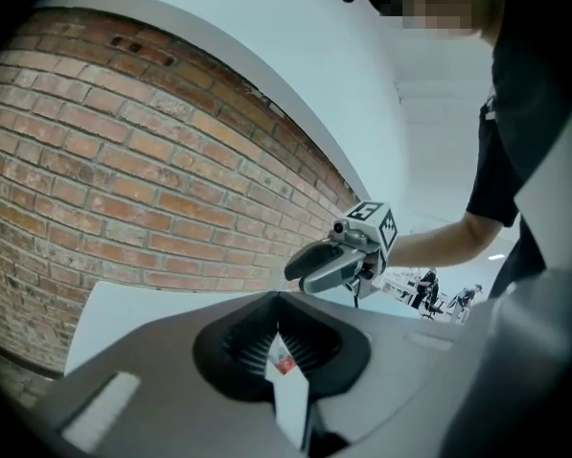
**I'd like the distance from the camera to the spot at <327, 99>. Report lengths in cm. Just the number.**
36.6

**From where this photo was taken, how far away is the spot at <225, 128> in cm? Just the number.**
34.0

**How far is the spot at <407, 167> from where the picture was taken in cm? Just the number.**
175.4

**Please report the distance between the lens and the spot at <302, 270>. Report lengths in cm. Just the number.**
23.0

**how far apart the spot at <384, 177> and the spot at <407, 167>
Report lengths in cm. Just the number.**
149.4

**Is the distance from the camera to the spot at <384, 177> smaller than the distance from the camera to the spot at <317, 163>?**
no

